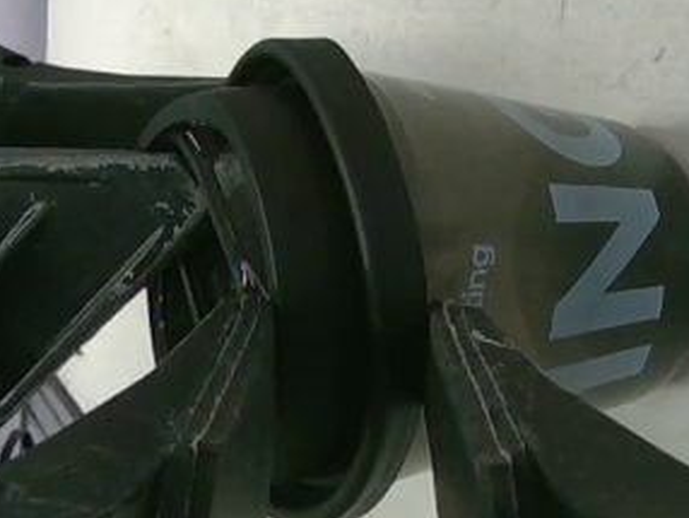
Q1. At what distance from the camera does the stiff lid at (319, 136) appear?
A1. Roughly 15.2 cm from the viewpoint.

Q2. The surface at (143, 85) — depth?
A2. Around 21.6 cm.

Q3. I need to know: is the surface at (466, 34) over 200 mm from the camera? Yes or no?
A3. Yes

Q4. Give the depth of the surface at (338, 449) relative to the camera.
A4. Approximately 15.1 cm.

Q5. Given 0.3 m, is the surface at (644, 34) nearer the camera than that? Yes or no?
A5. Yes

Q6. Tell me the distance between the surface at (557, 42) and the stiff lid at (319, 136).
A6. ~11.2 cm

